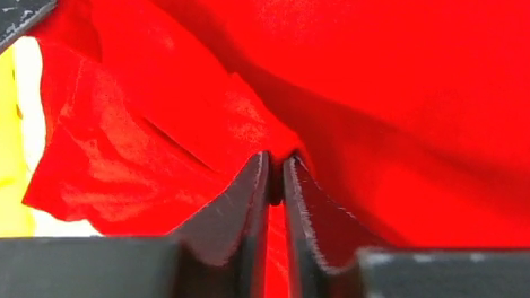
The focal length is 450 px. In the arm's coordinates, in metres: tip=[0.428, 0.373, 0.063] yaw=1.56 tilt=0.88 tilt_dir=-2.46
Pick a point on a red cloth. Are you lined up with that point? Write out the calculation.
Red cloth: pixel (407, 2)
Spot straight below the gripper: (280, 161)
Error right in the picture ≈ 0.026 m
Error up in the picture ≈ 0.053 m
Picture right, in the arm's axes = (cos(yaw), sin(yaw)) = (cos(1.56), sin(1.56)) = (0.011, 1.000)
Picture up, in the arm's axes = (-sin(yaw), cos(yaw)) = (-1.000, 0.011)
Move = error right * picture right + error up * picture up = 0.026 * (0.011, 1.000) + 0.053 * (-1.000, 0.011) = (-0.053, 0.027) m
Target = tip + move = (0.428, 0.373) + (-0.053, 0.027) = (0.375, 0.400) m
Length of the move = sqrt((-0.053)^2 + 0.027^2) = 0.059 m
Lined up (within 0.02 m)? 0.059 >= 0.02, so no
